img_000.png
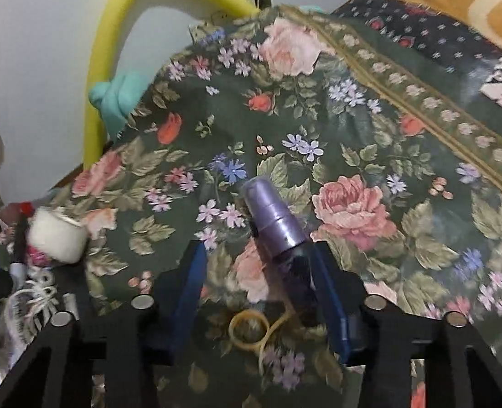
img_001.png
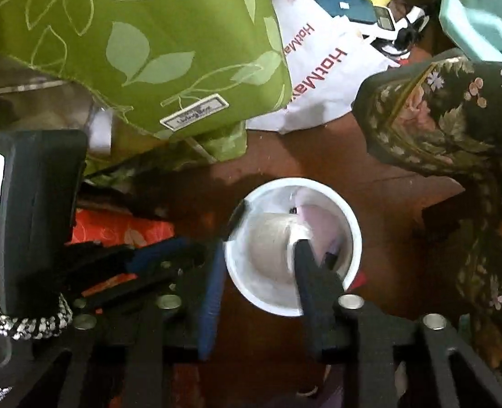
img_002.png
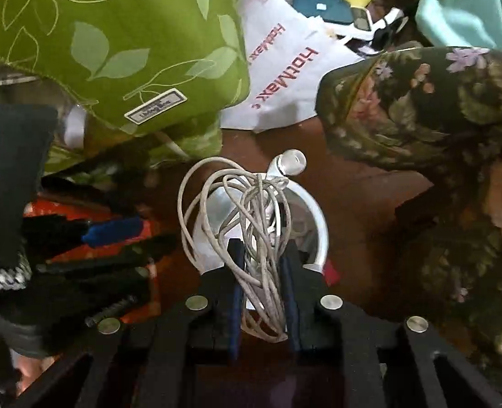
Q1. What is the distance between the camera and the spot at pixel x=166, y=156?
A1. 569 mm.

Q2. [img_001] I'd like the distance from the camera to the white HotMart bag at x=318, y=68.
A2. 414 mm.

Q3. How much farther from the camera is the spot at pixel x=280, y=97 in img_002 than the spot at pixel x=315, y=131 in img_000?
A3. 293 mm.

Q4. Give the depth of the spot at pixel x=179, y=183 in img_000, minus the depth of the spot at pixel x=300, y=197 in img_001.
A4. -271 mm.

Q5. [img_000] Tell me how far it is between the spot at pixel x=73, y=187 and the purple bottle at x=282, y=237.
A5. 196 mm.

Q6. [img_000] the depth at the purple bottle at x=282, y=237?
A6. 147 mm.

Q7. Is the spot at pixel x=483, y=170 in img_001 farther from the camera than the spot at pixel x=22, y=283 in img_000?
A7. Yes.

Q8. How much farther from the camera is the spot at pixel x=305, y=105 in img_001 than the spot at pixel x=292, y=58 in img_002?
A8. 85 mm.

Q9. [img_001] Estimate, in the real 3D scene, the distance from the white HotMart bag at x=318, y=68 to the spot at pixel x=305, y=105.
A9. 91 mm.

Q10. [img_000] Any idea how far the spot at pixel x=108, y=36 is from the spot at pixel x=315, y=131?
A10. 644 mm.

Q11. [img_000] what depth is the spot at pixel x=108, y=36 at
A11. 548 mm.

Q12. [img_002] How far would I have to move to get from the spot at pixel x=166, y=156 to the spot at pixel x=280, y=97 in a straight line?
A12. 262 mm.

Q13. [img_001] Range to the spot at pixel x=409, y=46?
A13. 493 mm.

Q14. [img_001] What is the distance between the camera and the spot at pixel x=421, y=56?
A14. 494 mm.

